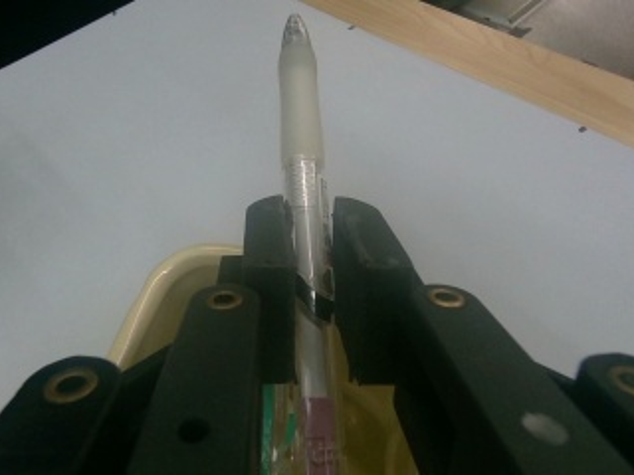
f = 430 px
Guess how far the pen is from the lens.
10.0 centimetres.

